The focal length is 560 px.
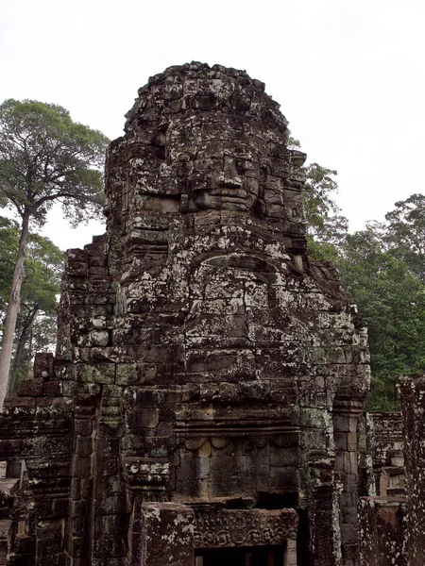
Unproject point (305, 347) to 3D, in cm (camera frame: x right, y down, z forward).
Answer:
(99, 69, 592)

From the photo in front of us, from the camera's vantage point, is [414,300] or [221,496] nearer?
[221,496]

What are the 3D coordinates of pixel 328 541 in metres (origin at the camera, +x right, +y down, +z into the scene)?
(1.08, 2.41, 5.20)

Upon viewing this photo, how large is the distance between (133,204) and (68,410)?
7.84 feet

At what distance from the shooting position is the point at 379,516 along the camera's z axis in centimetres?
267

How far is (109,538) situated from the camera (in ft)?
17.2

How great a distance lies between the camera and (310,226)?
69.3 feet

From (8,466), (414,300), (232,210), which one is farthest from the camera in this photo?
(414,300)

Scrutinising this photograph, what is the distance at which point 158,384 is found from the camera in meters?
5.47

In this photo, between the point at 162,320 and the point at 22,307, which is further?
the point at 22,307

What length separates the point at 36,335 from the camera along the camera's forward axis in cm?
3225

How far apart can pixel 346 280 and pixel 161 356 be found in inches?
559

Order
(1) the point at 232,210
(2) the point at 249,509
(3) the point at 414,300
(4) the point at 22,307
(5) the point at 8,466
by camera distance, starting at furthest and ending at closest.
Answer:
(4) the point at 22,307 → (3) the point at 414,300 → (5) the point at 8,466 → (1) the point at 232,210 → (2) the point at 249,509

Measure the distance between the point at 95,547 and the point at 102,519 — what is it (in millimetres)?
249

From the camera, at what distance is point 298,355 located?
571 centimetres

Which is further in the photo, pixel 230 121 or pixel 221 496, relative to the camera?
pixel 230 121

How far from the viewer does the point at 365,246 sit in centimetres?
2383

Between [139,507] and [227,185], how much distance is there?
3.44m

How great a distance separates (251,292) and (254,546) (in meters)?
2.40

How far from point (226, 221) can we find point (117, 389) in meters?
2.13

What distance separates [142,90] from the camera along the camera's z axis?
716 cm

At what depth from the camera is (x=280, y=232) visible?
6.75 m

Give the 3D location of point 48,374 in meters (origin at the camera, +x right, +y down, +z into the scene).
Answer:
(-1.89, 1.05, 6.40)
